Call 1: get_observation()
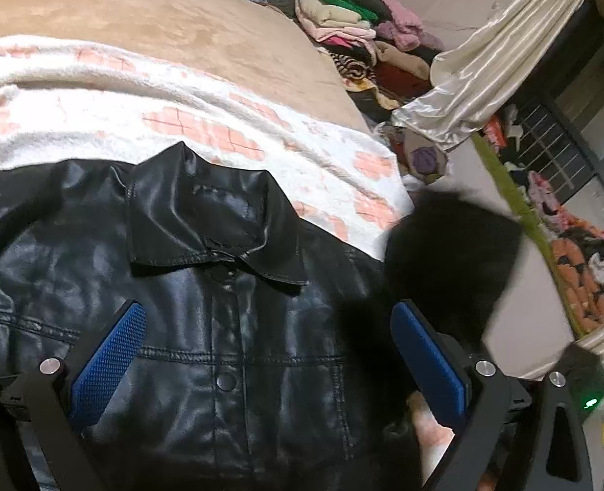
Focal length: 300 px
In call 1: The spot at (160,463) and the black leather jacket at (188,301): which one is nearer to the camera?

The spot at (160,463)

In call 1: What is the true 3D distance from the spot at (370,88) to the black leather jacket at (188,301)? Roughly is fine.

Roughly 156 centimeters

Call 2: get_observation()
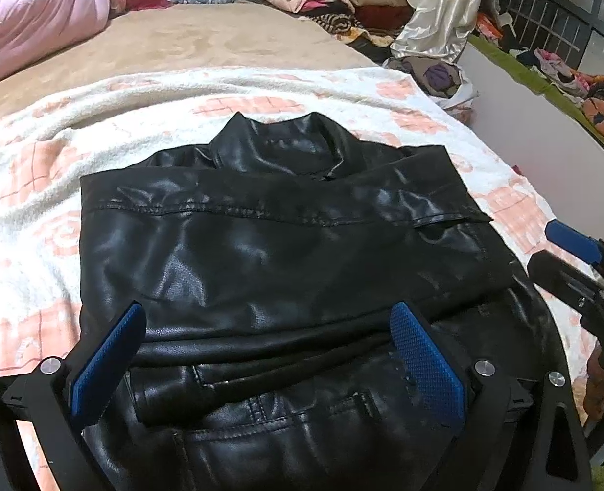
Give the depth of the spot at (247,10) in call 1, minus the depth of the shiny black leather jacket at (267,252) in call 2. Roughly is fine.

75 centimeters

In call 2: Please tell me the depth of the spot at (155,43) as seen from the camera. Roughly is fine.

Roughly 61 centimeters

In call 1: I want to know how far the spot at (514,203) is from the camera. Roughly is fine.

Roughly 142 centimeters

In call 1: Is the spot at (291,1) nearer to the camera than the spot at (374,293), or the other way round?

The spot at (374,293)

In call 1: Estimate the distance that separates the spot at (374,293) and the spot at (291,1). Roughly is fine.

Roughly 182 centimeters

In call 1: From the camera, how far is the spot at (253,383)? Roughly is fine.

Roughly 24 centimeters

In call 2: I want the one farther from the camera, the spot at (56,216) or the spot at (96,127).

The spot at (96,127)

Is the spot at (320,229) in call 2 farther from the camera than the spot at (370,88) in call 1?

No

